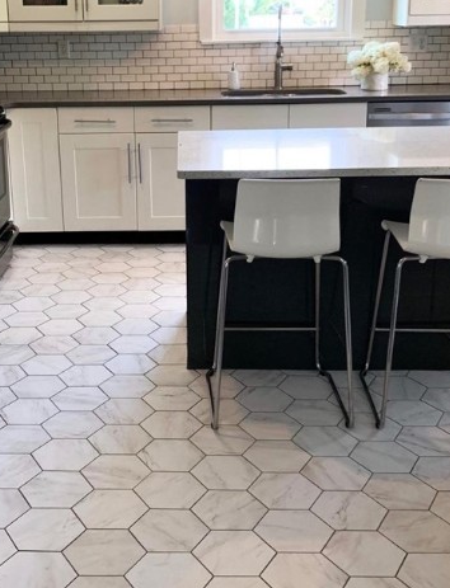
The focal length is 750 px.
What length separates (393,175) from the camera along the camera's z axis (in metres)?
2.59

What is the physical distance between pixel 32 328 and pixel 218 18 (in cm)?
241

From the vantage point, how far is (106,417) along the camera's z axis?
276 centimetres

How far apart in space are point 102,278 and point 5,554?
2.19 metres

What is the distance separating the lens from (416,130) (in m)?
3.34

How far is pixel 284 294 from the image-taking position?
2989mm

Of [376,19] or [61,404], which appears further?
[376,19]

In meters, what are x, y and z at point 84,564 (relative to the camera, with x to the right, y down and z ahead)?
(-0.37, 0.71, 2.04)

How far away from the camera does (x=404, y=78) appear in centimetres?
484

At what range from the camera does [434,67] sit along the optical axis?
485 cm

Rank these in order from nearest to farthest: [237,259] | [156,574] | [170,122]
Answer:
[156,574] → [237,259] → [170,122]

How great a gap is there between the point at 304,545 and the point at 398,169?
1.24 m

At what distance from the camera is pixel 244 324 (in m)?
3.02

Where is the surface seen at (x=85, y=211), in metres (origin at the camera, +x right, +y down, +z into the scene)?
(-0.85, -0.50, 4.50)

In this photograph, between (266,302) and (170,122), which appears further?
(170,122)

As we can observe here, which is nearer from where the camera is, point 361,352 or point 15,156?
point 361,352

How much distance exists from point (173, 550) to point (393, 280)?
4.57ft

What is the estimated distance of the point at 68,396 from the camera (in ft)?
9.49

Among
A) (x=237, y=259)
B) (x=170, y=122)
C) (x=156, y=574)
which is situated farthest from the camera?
(x=170, y=122)

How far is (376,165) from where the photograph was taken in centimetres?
260

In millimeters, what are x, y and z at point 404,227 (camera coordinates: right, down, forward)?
(632, -236, 2695)

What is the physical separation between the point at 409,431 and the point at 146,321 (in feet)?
4.46

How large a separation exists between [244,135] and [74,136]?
1482 mm
